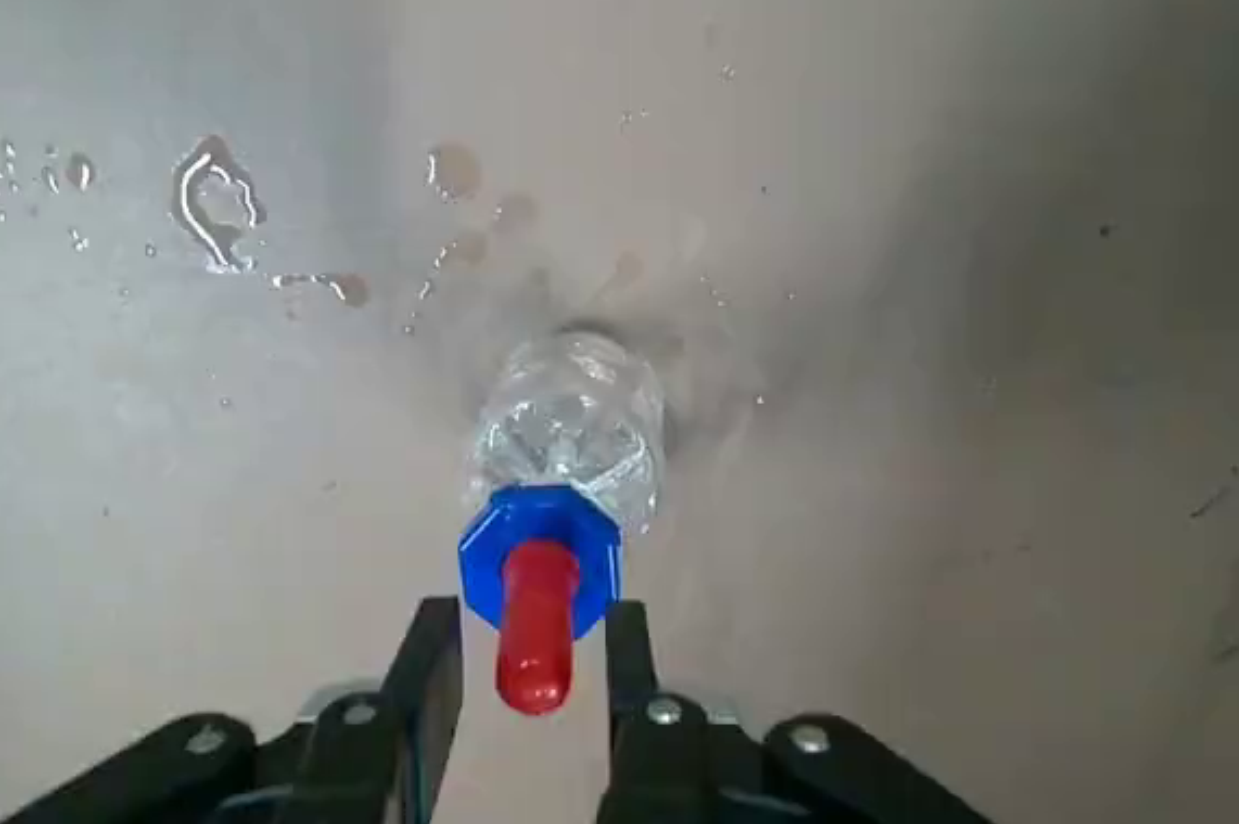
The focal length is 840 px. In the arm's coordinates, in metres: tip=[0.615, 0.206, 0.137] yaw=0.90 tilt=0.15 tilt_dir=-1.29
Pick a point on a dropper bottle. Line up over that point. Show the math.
Dropper bottle: at (560, 443)
Going straight down, the gripper lands at: (536, 640)
Offset right in the picture ≈ -0.004 m
Offset up in the picture ≈ 0.012 m
Picture right, in the arm's axes = (cos(yaw), sin(yaw)) = (cos(0.90), sin(0.90)) = (0.622, 0.783)
Picture up, in the arm's axes = (-sin(yaw), cos(yaw)) = (-0.783, 0.622)
Move = offset right × picture right + offset up × picture up = -0.004 × (0.622, 0.783) + 0.012 × (-0.783, 0.622) = (-0.012, 0.004) m
Target = tip + move = (0.615, 0.206) + (-0.012, 0.004) = (0.603, 0.210) m
Distance to move = √((-0.012)² + 0.004²) = 0.013 m
Lined up to begin with (within 0.02 m)? 0.013 < 0.02, so yes
